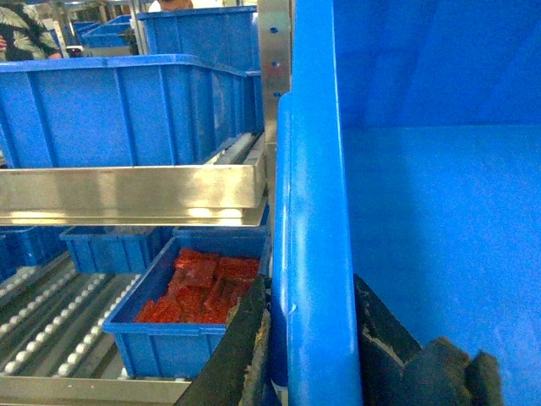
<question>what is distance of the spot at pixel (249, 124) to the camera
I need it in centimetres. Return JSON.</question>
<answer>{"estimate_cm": 89}</answer>
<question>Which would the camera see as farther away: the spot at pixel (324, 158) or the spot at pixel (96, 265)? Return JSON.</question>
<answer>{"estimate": "spot at pixel (96, 265)"}</answer>
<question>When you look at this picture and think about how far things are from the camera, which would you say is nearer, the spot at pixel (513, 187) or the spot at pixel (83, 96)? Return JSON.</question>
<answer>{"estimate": "spot at pixel (513, 187)"}</answer>
